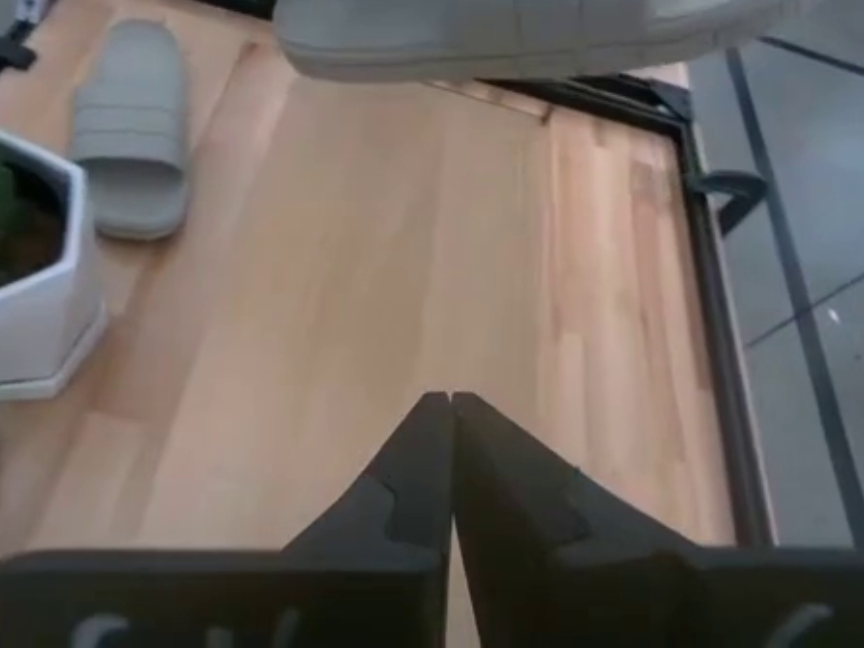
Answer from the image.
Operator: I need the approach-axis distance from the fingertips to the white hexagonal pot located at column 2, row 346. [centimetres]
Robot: Roughly 24.4 cm
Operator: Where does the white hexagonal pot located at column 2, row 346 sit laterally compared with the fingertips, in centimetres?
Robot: Left by 24.8 cm
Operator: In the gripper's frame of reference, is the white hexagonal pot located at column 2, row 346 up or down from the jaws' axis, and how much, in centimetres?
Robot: Down by 9.9 cm
